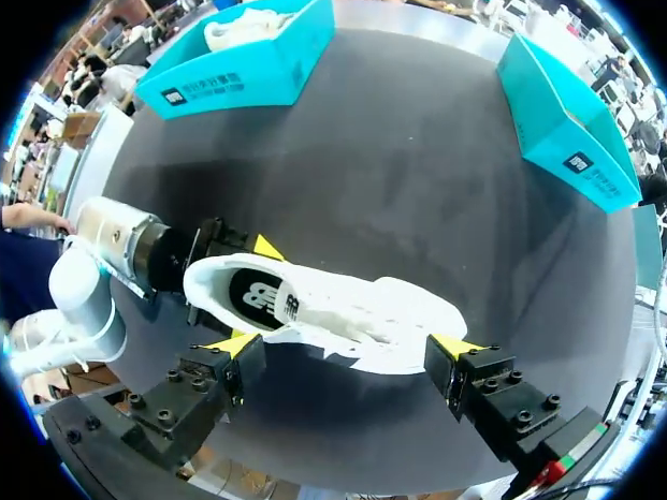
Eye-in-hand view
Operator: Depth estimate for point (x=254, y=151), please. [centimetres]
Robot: 31.7 cm
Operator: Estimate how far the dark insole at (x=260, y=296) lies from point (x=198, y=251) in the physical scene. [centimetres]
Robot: 9.2 cm
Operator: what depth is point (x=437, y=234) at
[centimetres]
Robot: 27.0 cm
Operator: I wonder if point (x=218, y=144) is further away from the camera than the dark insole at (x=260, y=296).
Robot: yes
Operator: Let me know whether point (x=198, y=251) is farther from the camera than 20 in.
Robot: no
